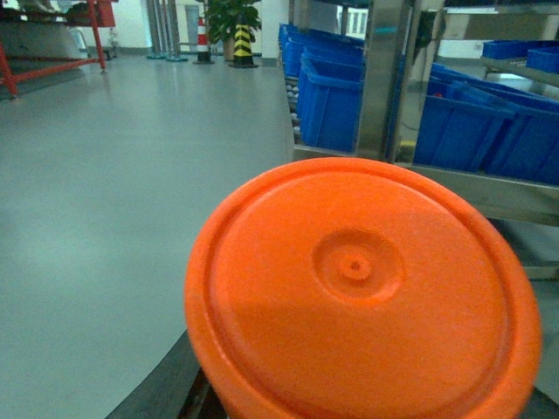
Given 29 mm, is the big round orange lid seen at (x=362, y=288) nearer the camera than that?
no

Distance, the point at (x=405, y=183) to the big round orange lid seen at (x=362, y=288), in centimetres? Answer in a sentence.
The distance of the point at (x=405, y=183) from the big round orange lid seen at (x=362, y=288) is about 2 cm.

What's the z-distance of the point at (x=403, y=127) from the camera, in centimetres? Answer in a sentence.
The distance from the camera to the point at (x=403, y=127) is 67 cm.

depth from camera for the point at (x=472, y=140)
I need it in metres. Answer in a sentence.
From the lens, the point at (x=472, y=140) is about 0.84 m away.

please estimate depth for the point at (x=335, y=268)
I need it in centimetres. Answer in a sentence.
From where the picture was taken, the point at (x=335, y=268) is about 7 cm away.

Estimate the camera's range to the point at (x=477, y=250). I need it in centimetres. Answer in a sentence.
The point at (x=477, y=250) is at a depth of 7 cm.

